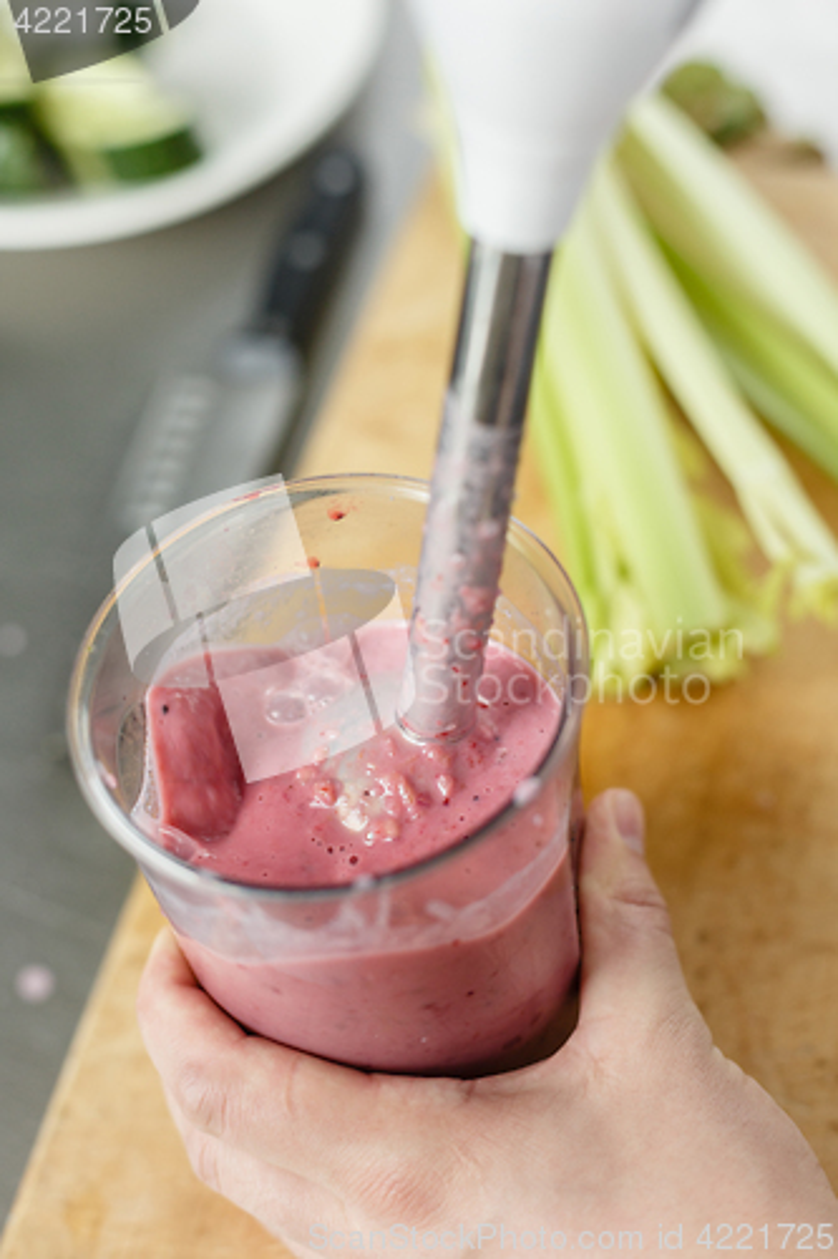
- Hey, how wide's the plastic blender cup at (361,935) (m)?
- I'd put it at 0.103 m.
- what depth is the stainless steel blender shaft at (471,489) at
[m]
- Looks like 0.306 m.
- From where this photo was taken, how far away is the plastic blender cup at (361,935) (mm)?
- About 333 mm from the camera.
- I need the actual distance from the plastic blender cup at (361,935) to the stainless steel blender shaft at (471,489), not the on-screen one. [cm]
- Close to 9.3 cm.
